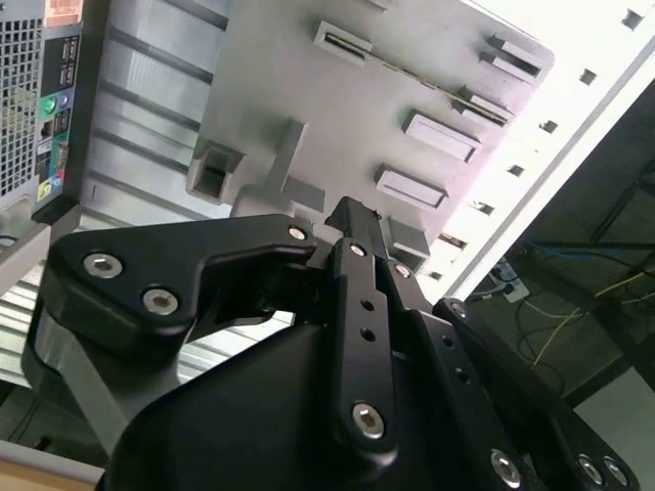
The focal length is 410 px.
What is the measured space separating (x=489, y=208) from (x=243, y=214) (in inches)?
9.52

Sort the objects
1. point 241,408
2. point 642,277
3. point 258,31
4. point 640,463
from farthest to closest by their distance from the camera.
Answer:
point 640,463 > point 642,277 > point 258,31 > point 241,408

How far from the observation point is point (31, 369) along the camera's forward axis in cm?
8.2

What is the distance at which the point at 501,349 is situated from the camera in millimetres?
112

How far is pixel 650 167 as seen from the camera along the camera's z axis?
112.1 centimetres

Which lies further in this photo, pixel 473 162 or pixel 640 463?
pixel 640 463

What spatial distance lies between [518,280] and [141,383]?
1470 mm

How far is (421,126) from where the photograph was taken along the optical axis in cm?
29.6

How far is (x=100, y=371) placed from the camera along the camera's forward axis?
0.068 m

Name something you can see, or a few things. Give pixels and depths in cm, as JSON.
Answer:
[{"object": "narrow strip", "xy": [430, 84], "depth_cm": 28.6}]

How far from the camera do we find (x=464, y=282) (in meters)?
0.391

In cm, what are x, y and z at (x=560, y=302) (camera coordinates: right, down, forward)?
(83.1, 21.2, 142.7)

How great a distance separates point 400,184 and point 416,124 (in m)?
0.049

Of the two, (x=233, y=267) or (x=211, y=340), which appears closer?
(x=233, y=267)

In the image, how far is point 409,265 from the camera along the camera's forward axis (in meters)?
0.341

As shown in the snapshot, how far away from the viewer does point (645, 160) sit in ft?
3.694

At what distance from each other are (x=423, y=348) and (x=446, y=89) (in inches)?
9.73

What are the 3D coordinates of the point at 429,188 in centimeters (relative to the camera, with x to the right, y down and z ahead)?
(8.2, -4.3, 32.4)
